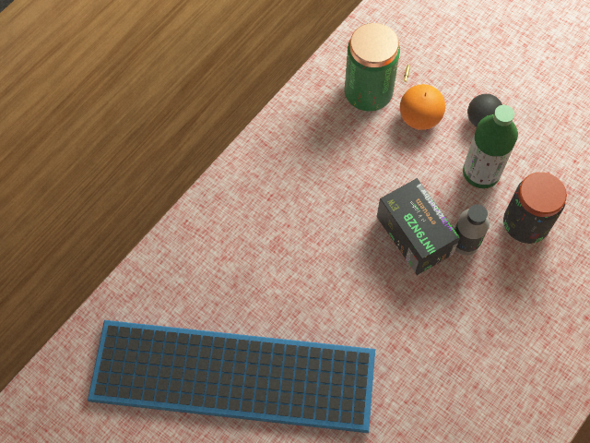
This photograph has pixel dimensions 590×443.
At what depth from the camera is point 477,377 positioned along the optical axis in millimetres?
1395

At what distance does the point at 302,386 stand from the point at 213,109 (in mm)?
834

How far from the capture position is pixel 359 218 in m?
1.51

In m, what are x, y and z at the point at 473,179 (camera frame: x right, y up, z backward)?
(0.302, 0.071, -1.511)

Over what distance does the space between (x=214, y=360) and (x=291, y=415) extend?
14.9 cm

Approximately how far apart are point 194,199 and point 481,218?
484 millimetres

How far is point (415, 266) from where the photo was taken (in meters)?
1.45

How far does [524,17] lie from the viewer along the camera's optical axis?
1671 millimetres

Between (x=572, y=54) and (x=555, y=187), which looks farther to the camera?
(x=572, y=54)

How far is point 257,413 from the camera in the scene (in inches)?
53.60

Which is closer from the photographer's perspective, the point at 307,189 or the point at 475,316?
the point at 475,316

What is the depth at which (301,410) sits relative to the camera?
4.470ft

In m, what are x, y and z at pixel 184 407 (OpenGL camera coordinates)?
(-0.168, -0.284, -1.366)

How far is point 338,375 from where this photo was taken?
4.530 feet

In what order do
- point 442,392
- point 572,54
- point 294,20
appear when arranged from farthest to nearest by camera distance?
point 294,20, point 572,54, point 442,392

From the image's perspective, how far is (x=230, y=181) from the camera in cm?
153.8

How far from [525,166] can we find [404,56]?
301 mm
